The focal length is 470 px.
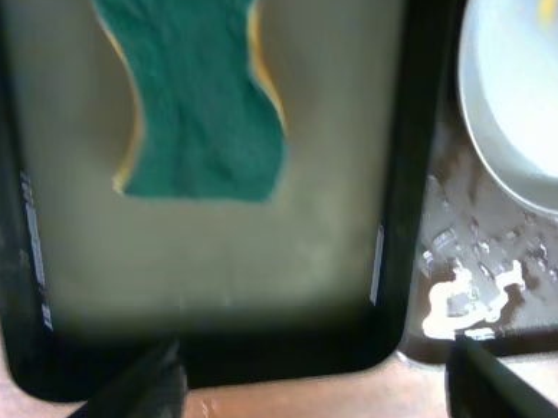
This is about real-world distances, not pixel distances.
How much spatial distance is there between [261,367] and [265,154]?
115 millimetres

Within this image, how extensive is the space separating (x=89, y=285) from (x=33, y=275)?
0.083 ft

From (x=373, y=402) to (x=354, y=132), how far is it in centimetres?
18.5

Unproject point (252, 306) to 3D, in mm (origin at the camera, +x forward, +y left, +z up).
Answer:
(263, 14, -54)

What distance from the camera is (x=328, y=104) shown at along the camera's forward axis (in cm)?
22.9

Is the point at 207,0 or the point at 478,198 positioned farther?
the point at 478,198

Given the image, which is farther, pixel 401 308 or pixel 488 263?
pixel 488 263

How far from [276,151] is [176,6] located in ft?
0.23

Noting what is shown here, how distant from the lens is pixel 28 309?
23.0 cm

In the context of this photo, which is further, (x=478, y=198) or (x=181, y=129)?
(x=478, y=198)

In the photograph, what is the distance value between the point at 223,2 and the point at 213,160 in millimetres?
63

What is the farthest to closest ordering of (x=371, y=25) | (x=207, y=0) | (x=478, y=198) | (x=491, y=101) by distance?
(x=478, y=198) → (x=491, y=101) → (x=371, y=25) → (x=207, y=0)

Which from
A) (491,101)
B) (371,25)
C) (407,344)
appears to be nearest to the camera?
(371,25)

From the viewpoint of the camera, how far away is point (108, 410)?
0.222ft

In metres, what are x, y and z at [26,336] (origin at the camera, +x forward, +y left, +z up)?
(0.228, 0.117, -0.059)

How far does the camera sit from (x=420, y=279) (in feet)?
0.91

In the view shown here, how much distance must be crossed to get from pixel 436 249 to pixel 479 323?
69mm

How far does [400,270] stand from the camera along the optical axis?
0.24 metres

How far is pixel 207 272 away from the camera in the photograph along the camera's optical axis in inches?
9.92

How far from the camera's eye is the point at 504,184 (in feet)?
0.78

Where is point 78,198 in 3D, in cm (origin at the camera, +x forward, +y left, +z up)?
(22.9, 9.4, 0.5)

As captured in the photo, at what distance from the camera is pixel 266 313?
0.27 m

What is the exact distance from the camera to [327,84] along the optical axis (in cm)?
22.5
